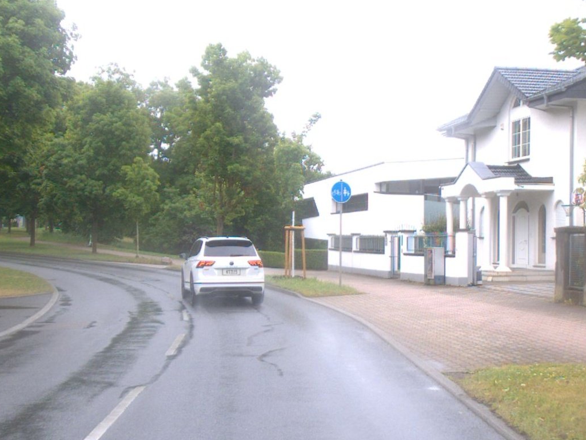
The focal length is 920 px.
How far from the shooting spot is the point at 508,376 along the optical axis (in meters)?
9.92

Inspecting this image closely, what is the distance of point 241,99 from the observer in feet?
132

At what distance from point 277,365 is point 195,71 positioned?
31096 millimetres

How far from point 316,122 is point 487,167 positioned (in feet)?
24.4

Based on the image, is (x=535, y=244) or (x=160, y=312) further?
(x=535, y=244)

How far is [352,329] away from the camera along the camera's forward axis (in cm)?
1583

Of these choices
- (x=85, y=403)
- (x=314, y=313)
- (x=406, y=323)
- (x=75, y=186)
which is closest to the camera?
(x=85, y=403)

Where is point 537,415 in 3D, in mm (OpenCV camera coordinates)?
(2065, 1572, 7735)

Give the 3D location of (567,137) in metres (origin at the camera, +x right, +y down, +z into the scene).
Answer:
(9.54, -2.74, 32.02)

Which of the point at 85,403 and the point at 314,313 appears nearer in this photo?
the point at 85,403

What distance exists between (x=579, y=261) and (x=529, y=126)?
16.2 m

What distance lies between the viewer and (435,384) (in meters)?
9.91

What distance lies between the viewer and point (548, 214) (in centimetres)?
3340

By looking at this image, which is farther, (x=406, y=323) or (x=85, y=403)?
(x=406, y=323)

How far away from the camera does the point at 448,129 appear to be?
4095 centimetres

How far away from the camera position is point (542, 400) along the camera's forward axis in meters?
8.37

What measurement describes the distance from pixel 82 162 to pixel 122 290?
32204 mm

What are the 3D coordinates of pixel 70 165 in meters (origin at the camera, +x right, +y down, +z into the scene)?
(-13.98, -3.29, 58.18)

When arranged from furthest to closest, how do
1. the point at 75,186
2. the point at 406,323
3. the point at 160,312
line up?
the point at 75,186, the point at 160,312, the point at 406,323

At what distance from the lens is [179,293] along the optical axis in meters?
26.5

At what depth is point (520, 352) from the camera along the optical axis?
39.4 ft

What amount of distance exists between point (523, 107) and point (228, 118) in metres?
12.7

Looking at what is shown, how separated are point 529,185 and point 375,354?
851 inches
